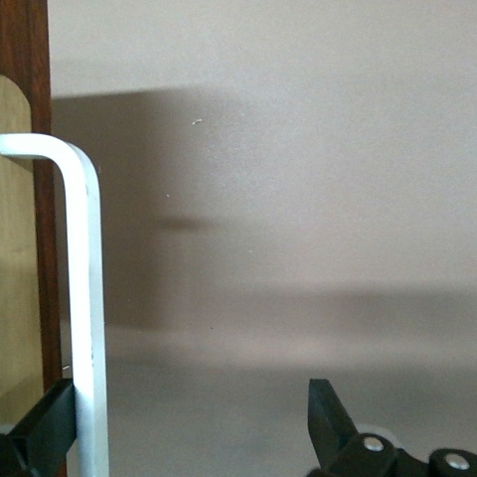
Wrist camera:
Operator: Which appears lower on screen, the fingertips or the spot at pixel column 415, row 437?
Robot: the spot at pixel column 415, row 437
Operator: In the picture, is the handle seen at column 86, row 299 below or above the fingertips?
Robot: above
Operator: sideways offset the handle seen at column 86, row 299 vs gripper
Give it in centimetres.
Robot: 3.6 centimetres to the left
